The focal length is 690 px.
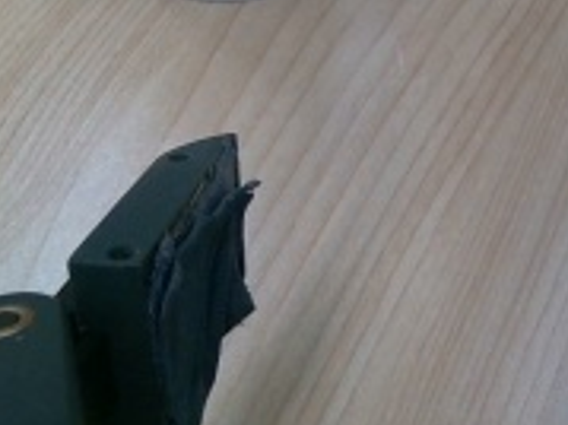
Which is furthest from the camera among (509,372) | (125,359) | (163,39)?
(163,39)

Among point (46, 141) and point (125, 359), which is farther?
point (46, 141)

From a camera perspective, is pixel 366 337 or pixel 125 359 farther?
pixel 366 337

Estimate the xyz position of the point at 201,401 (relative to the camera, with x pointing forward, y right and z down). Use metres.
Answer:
(0.088, -0.010, 0.023)

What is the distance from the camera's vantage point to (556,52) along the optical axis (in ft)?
0.609

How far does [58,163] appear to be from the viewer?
165 mm

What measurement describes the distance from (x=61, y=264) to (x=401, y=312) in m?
0.076

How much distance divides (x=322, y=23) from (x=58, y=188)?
0.255ft

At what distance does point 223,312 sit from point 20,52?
4.31 inches

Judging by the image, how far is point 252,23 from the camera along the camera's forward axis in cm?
18.1

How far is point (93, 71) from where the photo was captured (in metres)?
0.174

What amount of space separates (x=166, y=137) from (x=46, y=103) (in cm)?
2.9

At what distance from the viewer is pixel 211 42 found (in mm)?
179

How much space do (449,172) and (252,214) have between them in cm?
5.0

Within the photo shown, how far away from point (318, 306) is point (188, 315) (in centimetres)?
7.8

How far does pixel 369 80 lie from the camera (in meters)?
0.178

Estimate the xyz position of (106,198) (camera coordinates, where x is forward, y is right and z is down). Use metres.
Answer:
(0.164, -0.039, -0.004)

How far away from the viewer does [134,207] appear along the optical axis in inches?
3.29

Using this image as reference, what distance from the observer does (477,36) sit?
18.6 cm

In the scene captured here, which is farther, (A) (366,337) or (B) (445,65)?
(B) (445,65)

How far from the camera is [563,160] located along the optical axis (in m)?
0.175

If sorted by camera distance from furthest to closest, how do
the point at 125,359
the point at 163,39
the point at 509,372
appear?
1. the point at 163,39
2. the point at 509,372
3. the point at 125,359

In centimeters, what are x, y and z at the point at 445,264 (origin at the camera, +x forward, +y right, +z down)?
(16.3, 3.9, 1.3)
